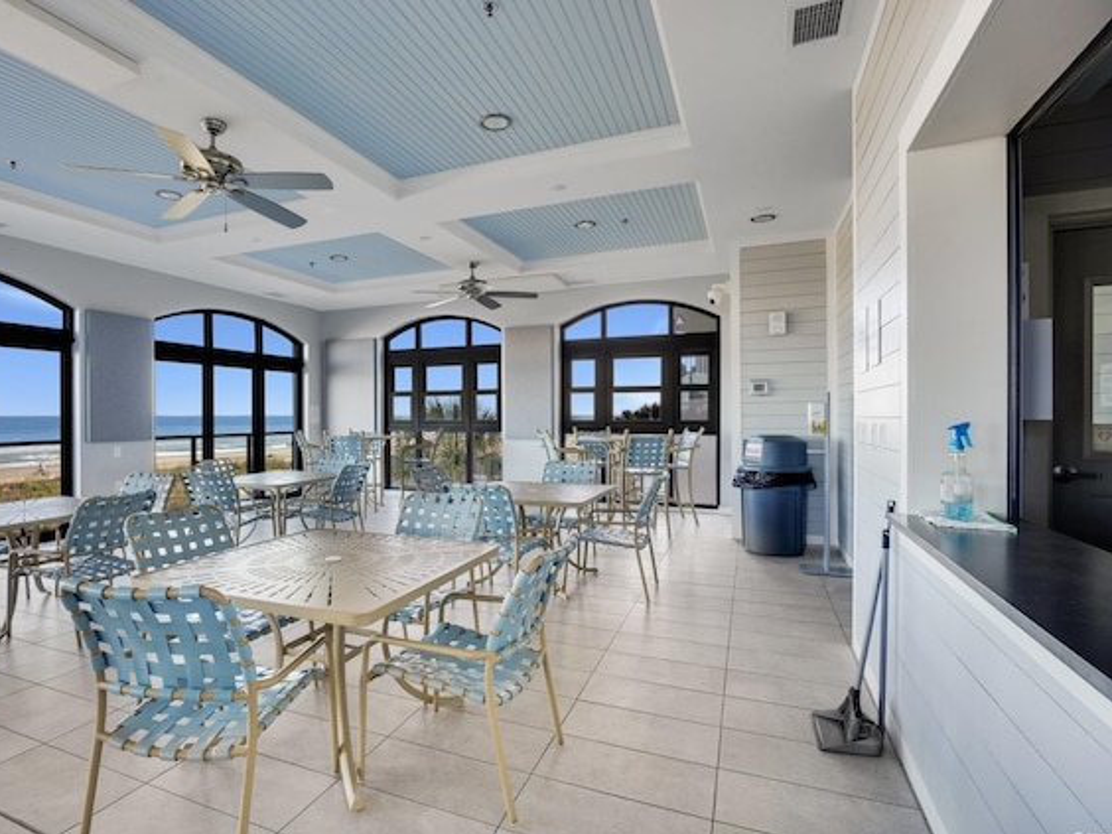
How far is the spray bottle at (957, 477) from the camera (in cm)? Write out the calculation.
Endpoints: (955, 423), (958, 520)
Real span ≈ 33.4 cm
Apparent span = √((958 - 955)² + (520 - 423)²) = 97 px
Focal length ≈ 610 px
Depth = focal length × real span / apparent span = 610 × 33.4 / 97 = 210.0 cm
